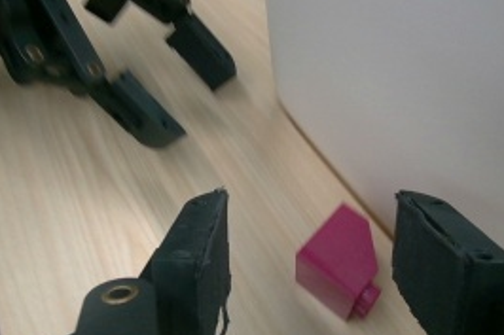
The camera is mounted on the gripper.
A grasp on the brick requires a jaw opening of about 3.3 cm.
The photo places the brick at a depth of 16.1 cm.
